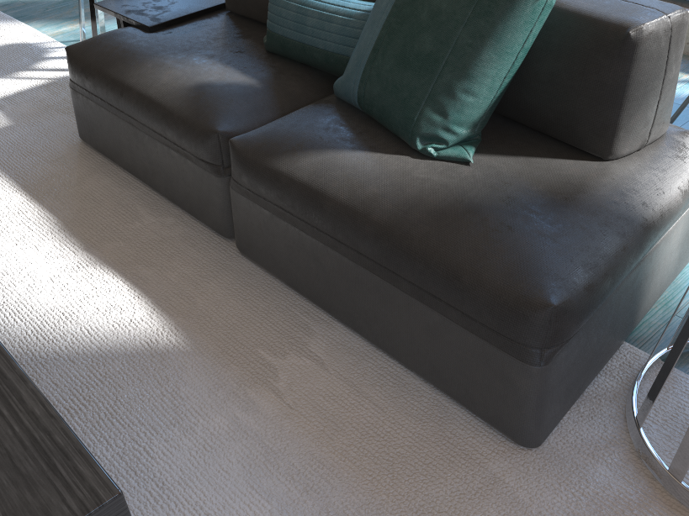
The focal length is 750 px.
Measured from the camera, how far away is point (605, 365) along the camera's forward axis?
1.70m

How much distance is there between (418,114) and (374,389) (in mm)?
637

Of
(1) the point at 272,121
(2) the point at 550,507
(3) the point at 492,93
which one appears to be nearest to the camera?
(2) the point at 550,507

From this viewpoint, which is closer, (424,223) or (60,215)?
(424,223)

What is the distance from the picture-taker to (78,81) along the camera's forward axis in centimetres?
254

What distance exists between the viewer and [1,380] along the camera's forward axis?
1327 mm

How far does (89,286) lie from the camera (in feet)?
6.67

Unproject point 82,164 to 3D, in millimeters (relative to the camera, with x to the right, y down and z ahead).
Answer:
(-925, -331, 2623)

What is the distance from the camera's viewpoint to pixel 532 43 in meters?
1.69

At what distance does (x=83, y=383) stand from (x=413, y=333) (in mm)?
777

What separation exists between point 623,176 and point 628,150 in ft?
0.30

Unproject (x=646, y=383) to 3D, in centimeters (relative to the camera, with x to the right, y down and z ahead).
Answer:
(67, 28, 166)

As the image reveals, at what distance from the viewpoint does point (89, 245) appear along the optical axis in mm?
2206

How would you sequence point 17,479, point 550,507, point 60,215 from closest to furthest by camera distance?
point 17,479 → point 550,507 → point 60,215

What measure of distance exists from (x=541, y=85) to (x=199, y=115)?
0.93 m

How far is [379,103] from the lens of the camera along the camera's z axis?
71.4 inches

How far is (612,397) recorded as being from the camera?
163 cm

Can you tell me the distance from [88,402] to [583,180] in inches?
47.8

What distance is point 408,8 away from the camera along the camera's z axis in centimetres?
175

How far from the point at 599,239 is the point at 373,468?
2.13 feet

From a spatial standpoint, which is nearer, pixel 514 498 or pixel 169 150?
pixel 514 498

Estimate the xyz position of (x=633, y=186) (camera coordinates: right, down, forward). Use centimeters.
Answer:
(64, -16, 166)

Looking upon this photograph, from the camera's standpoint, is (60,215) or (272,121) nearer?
(272,121)
